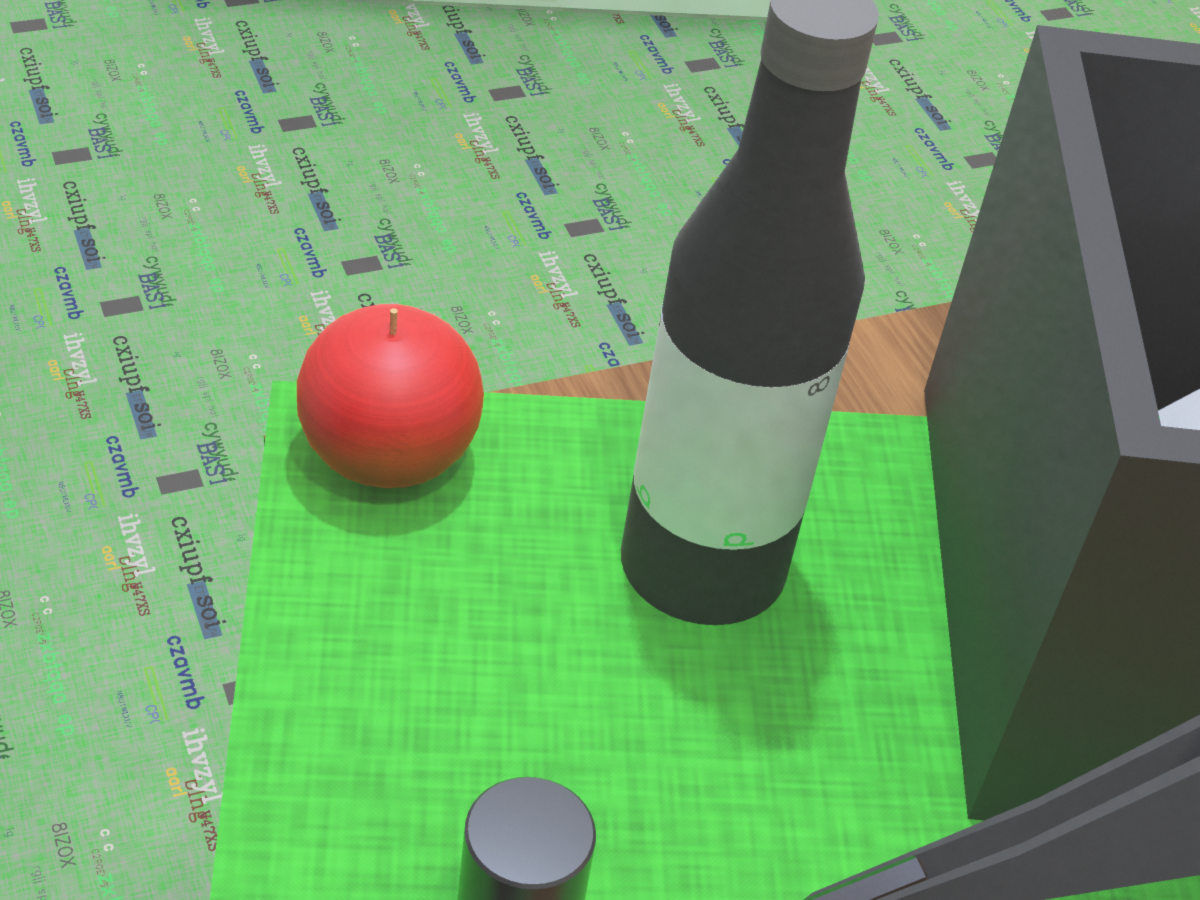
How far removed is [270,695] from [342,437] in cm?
9.2

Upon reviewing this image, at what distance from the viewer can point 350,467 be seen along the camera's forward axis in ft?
2.28

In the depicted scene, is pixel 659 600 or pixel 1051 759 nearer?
pixel 1051 759

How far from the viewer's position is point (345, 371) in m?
0.68

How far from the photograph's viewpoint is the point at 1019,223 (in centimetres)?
66.2

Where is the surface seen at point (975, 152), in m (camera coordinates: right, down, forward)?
(0.460, -0.365, 2.458)

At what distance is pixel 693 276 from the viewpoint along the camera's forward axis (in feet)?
1.97

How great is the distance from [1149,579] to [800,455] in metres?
0.12

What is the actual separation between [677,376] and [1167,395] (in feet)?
0.79

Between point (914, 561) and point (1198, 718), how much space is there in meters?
0.29

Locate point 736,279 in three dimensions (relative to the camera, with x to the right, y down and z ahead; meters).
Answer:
(0.040, -0.050, 0.590)

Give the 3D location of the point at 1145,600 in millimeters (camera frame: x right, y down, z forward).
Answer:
(154, 43, 568)

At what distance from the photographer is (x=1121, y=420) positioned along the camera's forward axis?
53.6cm

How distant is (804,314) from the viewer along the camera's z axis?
1.948ft

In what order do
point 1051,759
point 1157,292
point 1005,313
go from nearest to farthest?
point 1051,759 < point 1005,313 < point 1157,292

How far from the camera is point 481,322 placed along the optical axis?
2.15 metres

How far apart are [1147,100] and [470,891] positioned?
344 millimetres

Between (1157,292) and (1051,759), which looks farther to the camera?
(1157,292)

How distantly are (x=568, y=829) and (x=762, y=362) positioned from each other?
152mm

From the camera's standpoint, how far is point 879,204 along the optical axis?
2365mm

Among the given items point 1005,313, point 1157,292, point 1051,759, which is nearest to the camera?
point 1051,759

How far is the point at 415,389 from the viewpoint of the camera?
2.234 ft
